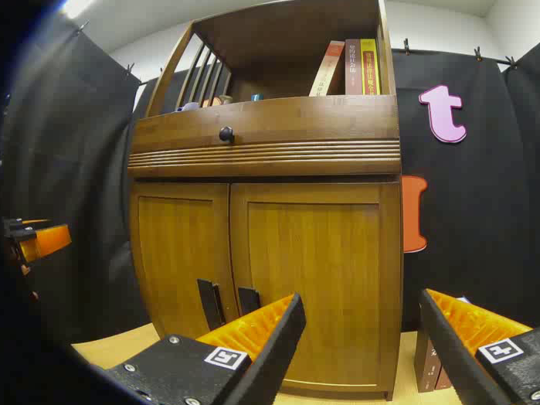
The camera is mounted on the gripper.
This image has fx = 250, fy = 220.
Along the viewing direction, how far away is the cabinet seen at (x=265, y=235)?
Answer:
413 millimeters.
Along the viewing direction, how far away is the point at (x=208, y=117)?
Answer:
454 millimeters.
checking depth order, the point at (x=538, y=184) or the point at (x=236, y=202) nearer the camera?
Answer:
The point at (x=236, y=202).
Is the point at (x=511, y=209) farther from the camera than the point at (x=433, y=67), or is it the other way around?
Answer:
The point at (x=433, y=67).
